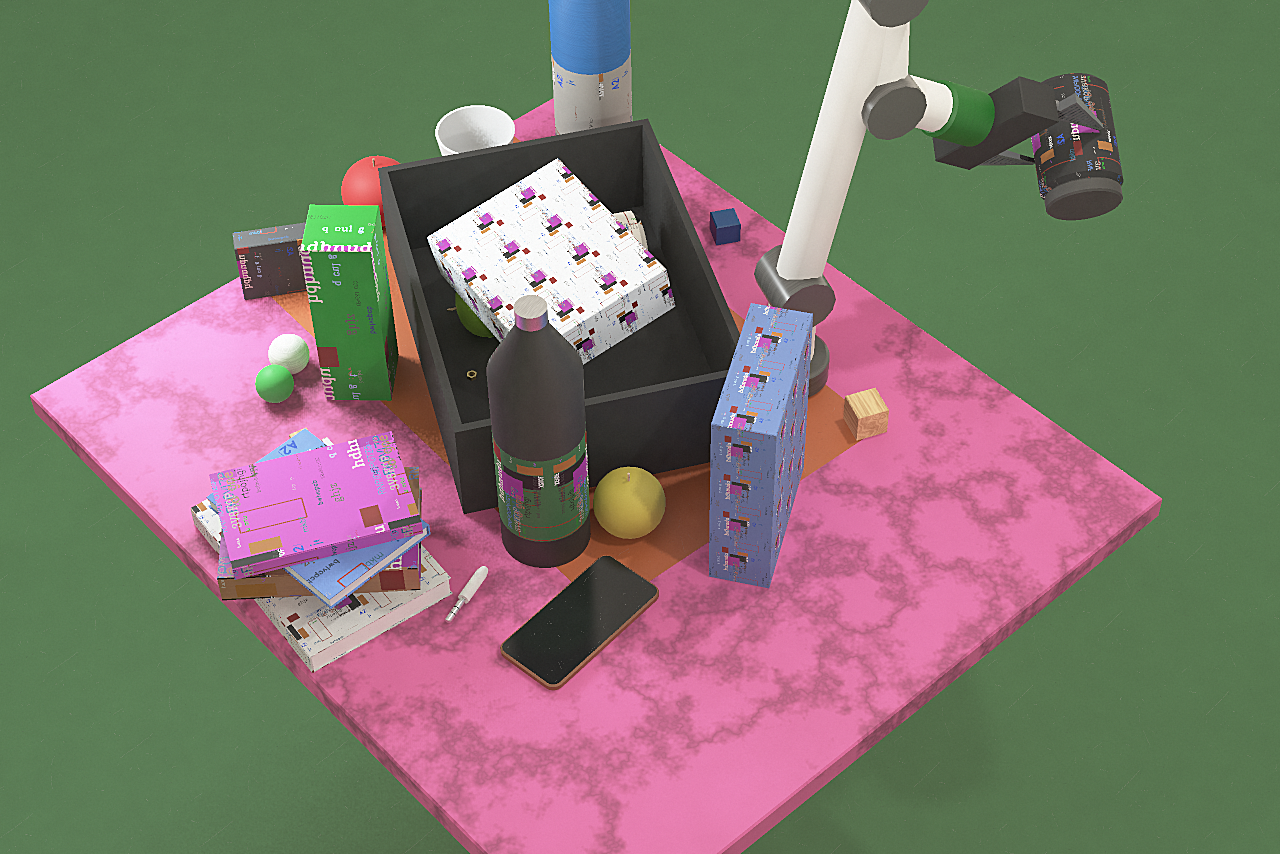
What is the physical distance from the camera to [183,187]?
3.782 meters

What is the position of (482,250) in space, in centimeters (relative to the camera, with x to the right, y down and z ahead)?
(-16.1, -18.0, 226.1)

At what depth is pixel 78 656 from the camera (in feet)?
10.196

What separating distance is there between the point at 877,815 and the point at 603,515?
3.106ft

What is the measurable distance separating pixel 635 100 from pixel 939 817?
154.2 cm

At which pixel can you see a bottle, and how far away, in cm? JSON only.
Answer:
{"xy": [539, 440], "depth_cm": 201.8}

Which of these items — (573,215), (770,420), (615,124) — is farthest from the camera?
(615,124)

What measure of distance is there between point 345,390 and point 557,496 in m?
0.332

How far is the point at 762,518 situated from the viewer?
2.058m

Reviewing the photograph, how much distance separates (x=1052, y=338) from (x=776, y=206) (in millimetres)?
530

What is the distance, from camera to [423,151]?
383.7 centimetres

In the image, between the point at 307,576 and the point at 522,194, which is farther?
the point at 522,194

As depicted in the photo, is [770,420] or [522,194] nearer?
[770,420]

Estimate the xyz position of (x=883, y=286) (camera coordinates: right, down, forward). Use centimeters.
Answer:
(39.5, -22.8, 359.4)

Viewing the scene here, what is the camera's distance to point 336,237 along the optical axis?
2165 millimetres

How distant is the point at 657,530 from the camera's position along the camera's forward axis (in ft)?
7.162

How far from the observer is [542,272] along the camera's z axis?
2228 millimetres

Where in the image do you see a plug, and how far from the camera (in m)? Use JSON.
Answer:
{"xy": [468, 591], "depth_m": 2.120}

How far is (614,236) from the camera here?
2.241 metres
